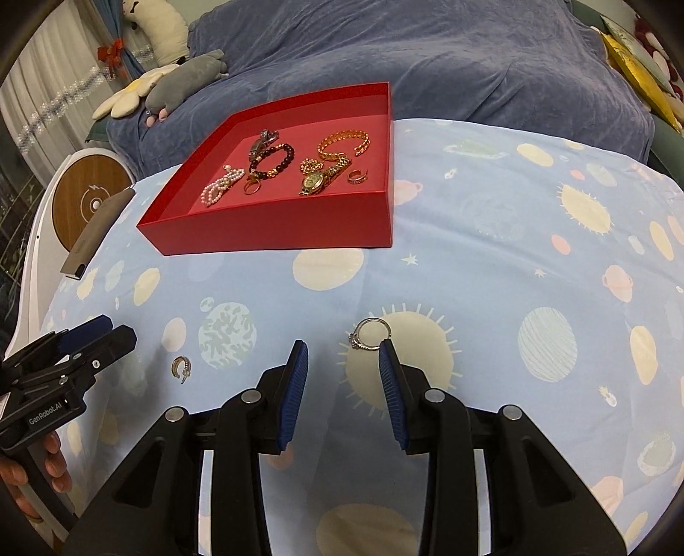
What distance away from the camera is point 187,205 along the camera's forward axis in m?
0.269

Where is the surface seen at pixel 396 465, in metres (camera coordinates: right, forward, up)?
(0.028, 0.107, -0.095)

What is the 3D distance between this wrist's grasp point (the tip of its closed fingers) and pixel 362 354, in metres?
0.021

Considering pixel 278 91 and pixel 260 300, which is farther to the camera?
pixel 278 91

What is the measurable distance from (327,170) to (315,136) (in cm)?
9.9

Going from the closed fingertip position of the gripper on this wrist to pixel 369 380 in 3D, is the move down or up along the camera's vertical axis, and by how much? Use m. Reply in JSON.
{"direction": "down", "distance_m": 0.020}

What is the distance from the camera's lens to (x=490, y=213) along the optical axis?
17.8 centimetres

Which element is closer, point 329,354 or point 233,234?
point 329,354

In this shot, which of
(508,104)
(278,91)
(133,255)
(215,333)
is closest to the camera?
(215,333)

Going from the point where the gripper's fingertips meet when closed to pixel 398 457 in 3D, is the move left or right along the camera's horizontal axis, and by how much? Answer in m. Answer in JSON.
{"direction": "right", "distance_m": 0.027}

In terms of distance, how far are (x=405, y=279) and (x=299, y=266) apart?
76 millimetres

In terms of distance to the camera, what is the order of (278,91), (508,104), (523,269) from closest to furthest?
(523,269) → (508,104) → (278,91)

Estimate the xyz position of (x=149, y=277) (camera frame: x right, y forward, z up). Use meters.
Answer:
(-0.206, 0.227, 0.001)

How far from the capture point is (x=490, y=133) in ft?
0.799

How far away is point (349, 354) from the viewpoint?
0.482 feet

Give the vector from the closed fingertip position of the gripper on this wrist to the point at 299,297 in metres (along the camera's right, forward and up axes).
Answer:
(-0.030, 0.046, 0.023)

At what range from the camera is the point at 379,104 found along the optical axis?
29.0 cm

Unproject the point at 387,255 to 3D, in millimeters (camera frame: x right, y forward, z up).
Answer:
(31, 179, 15)

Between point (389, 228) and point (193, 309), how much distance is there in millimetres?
163

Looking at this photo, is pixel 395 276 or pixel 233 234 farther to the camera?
pixel 233 234

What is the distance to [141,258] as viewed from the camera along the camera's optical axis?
251mm

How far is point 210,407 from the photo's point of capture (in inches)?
5.58

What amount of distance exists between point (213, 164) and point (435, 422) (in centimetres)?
36.8

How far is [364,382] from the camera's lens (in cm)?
13.6

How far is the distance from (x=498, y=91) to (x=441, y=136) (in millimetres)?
525

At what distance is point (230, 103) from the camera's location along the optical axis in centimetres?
66.2

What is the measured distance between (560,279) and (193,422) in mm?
217
